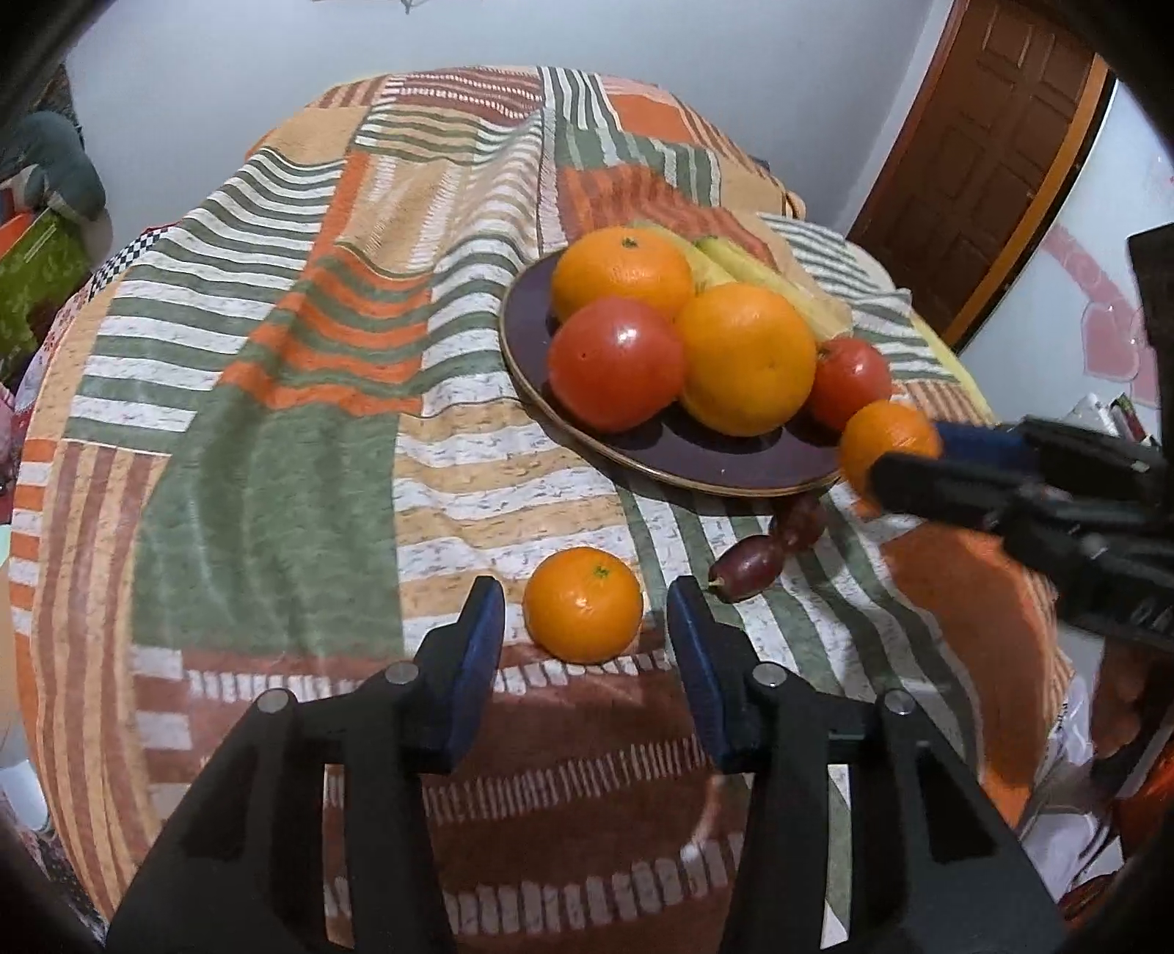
With fingers that open to 90mm, is the small mandarin narrow enough for the gripper to close around it? Format: JSON
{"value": true}
For the small mandarin to end up at the patchwork cloth seen at (293, 410), does it shift right or left? Format: JSON
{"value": "left"}
If the robot picked up the dark plate seen at (682, 458), would it need to carry it left or right to reach the patchwork cloth seen at (293, 410)? Format: JSON
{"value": "left"}
hey, quick one: if someone slid the dark plate seen at (682, 458) over to the small mandarin, would it be getting closer to the camera or farther from it? Format: JSON
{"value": "closer"}
Which vertical direction in the image is the patchwork cloth seen at (293, 410) from the small mandarin? Answer up or down. Format: JSON
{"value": "up"}
quick one: in the image, would the dark plate seen at (682, 458) go down or up to get to the small mandarin? Format: JSON
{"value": "down"}
